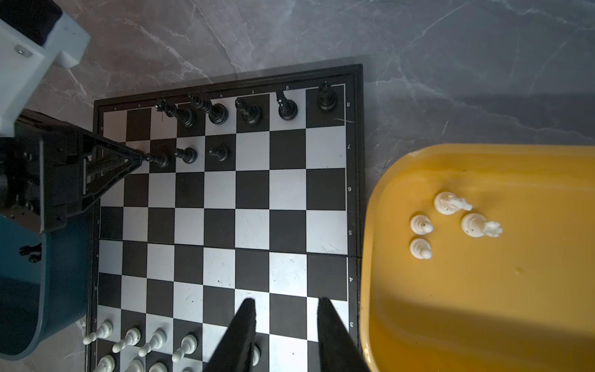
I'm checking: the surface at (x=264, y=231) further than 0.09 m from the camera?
yes

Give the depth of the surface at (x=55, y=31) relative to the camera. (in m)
0.140 m

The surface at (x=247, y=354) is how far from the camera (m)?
0.075 m

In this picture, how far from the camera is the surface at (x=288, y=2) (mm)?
239 mm

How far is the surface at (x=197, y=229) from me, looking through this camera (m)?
0.231 m

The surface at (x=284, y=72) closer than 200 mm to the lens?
no

